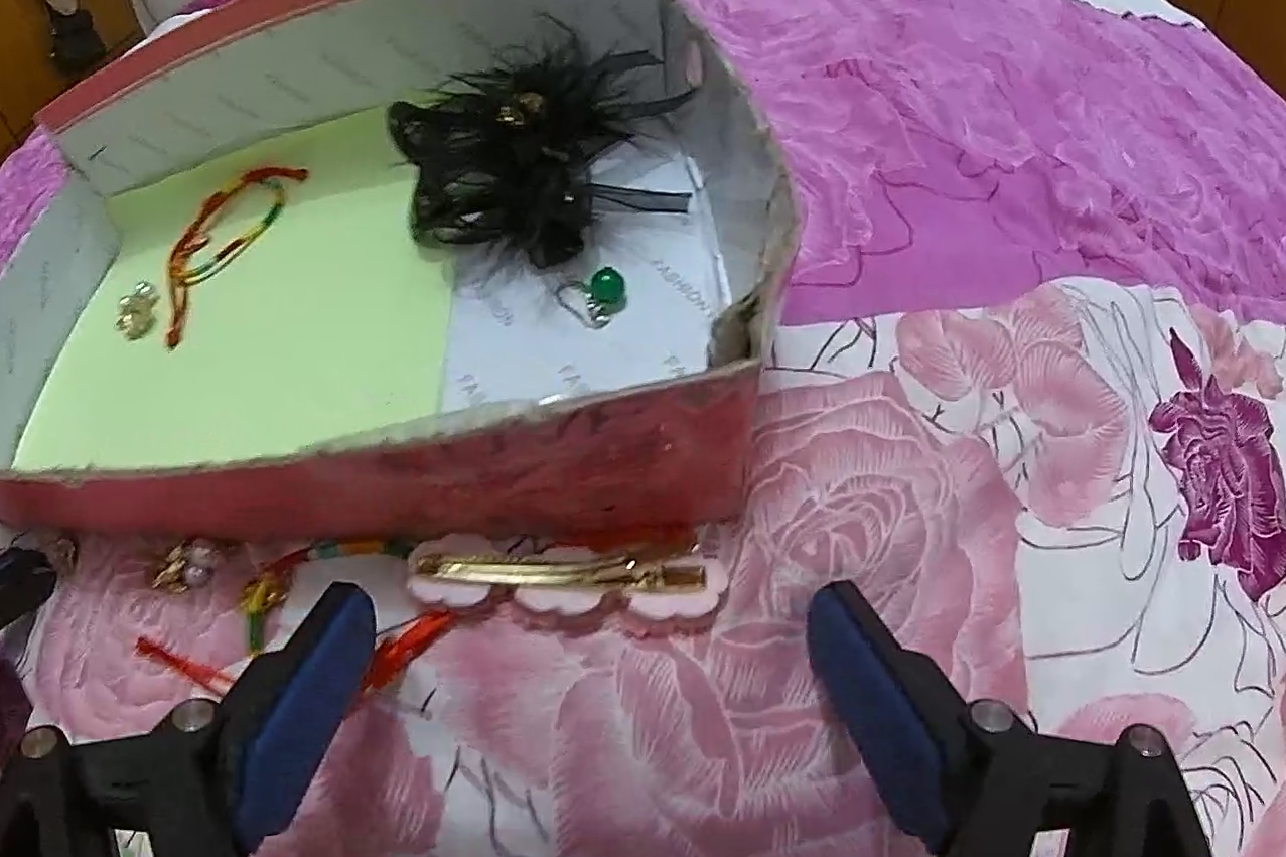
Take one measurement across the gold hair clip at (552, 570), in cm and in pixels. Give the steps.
Real size ~ 6.0 cm
Edges: (413, 565), (706, 576)
Size in the image = sqrt((706 - 413)**2 + (576 - 565)**2) = 293 px
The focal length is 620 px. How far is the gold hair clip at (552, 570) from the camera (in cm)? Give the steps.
Depth = focal length * real size / size in the image = 620 * 6.0 / 293 = 12.7 cm
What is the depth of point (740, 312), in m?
0.096
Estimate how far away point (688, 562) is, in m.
0.121
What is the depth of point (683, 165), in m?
0.191
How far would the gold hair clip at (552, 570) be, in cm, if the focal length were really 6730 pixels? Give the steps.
Depth = focal length * real size / size in the image = 6730 * 6.0 / 293 = 137.8 cm
